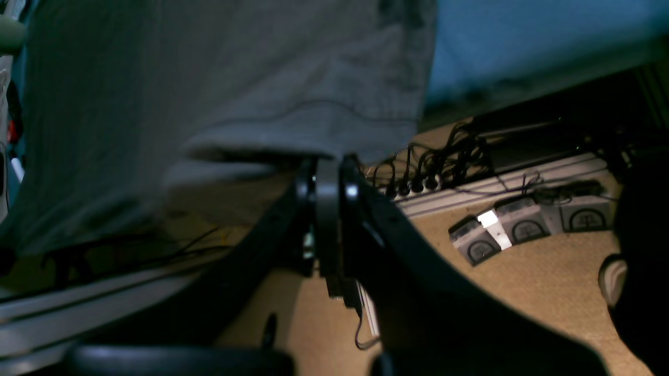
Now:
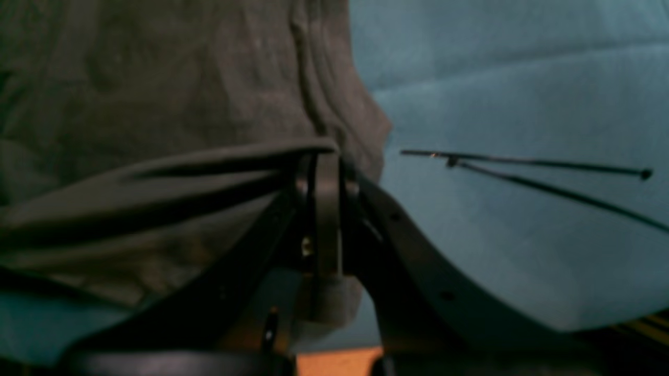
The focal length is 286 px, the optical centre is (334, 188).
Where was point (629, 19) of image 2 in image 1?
out of view
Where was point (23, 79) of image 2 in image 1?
out of view
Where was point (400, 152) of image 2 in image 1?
out of view
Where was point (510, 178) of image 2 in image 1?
out of view
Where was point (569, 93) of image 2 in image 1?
out of view
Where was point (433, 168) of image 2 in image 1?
out of view
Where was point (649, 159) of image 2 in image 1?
out of view
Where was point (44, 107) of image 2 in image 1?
out of view
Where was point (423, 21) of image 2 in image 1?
out of view
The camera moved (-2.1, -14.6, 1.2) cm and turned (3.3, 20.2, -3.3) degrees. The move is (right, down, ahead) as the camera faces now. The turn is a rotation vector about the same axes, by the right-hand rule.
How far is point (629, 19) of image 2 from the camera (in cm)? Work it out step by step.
Same point in image 1: out of view, so can't triangulate
Depth ≈ 18.2 cm
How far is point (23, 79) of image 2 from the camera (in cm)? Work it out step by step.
Same point in image 1: out of view, so can't triangulate
Depth ≈ 17.2 cm
